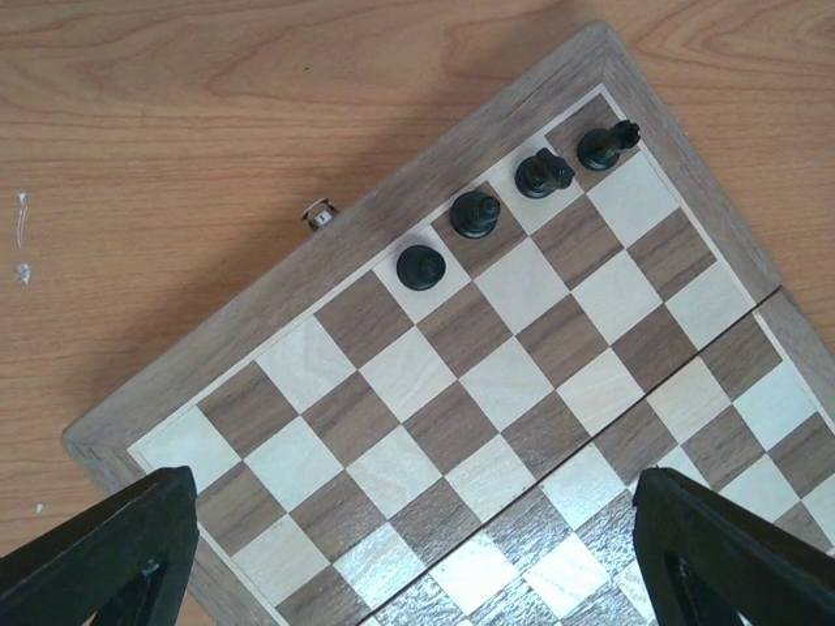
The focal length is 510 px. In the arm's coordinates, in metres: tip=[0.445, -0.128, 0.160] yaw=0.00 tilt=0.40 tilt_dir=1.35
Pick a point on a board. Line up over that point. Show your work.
Board: at (389, 444)
Where the gripper would land: (389, 385)
Error right in the picture: about 0.001 m
Error up in the picture: about -0.026 m
Picture right, in the arm's axes = (cos(yaw), sin(yaw)) = (cos(0.00), sin(0.00)) = (1.000, 0.000)
Picture up, in the arm's axes = (-sin(yaw), cos(yaw)) = (0.000, 1.000)
Move = error right * picture right + error up * picture up = 0.001 * (1.000, 0.000) + (-0.026) * (0.000, 1.000) = (0.001, -0.026) m
Goal = tip + move = (0.445, -0.128) + (0.001, -0.026) = (0.446, -0.154) m
Distance to move = sqrt(0.001^2 + (-0.026)^2) = 0.026 m
Lined up before moving (within 0.02 m)? 0.026 >= 0.02, so no
